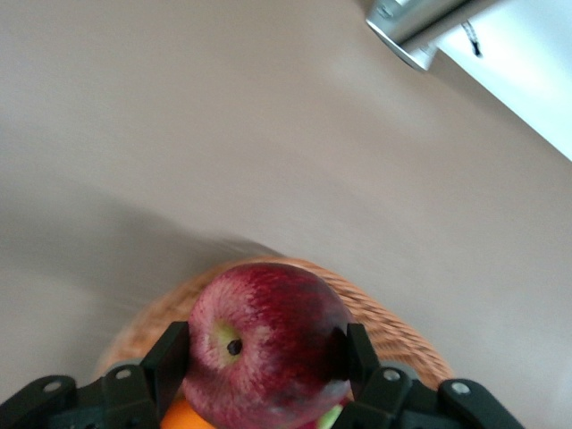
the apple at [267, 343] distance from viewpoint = 143 mm
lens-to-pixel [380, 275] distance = 369 mm
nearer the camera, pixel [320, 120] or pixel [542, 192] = pixel [320, 120]
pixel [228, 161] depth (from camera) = 308 mm
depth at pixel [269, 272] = 171 mm
